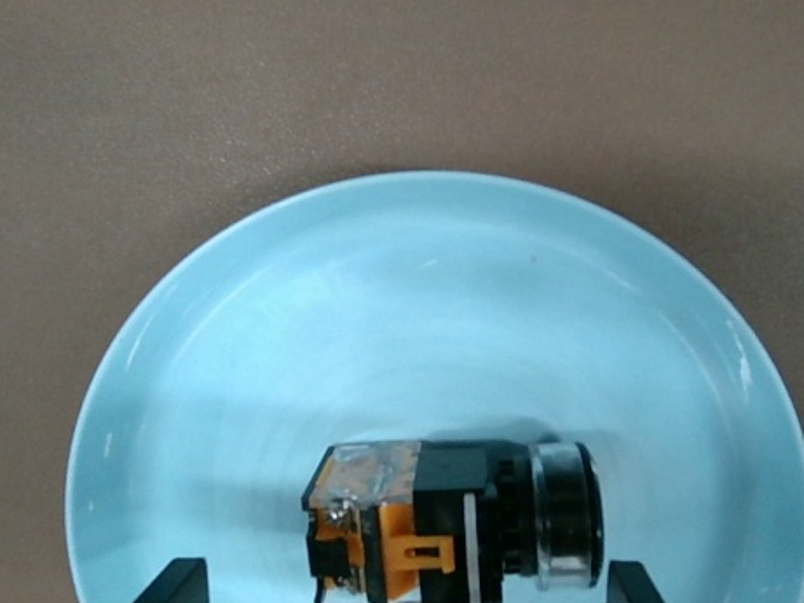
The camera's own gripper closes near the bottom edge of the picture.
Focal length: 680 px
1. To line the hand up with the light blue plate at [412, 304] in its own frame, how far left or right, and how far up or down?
right 0.1 centimetres / up 7.1 centimetres
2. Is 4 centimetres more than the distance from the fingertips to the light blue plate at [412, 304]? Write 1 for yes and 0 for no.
0
